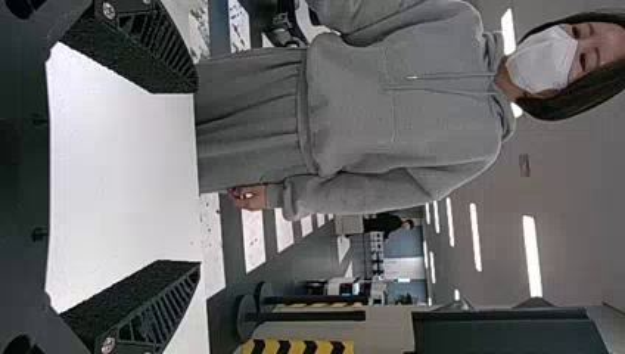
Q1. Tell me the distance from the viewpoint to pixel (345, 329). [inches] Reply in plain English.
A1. The depth of pixel (345, 329) is 95.0 in.

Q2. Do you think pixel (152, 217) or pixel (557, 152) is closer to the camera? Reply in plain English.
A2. For pixel (152, 217) versus pixel (557, 152), closer to the camera is pixel (152, 217).

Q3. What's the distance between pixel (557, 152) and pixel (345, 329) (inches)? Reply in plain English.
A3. The 3D distance between pixel (557, 152) and pixel (345, 329) comes to 98.2 in.

